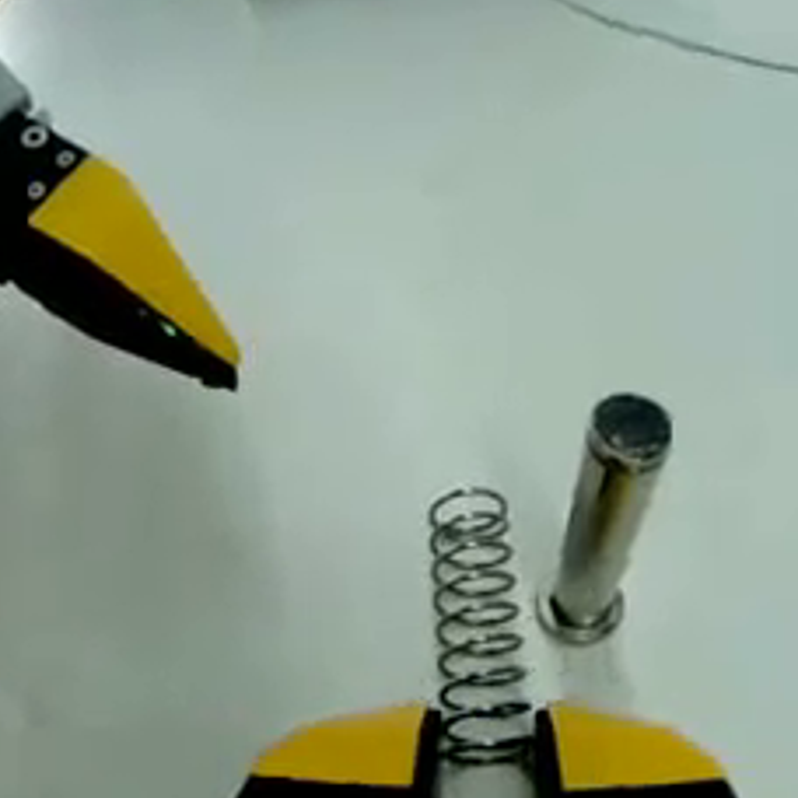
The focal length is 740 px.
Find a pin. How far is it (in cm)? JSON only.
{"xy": [600, 512], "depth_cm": 10.2}
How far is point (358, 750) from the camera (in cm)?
8.4
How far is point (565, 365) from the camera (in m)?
0.181
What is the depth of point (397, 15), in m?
0.346
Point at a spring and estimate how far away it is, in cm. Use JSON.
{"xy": [477, 610], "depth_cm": 13.6}
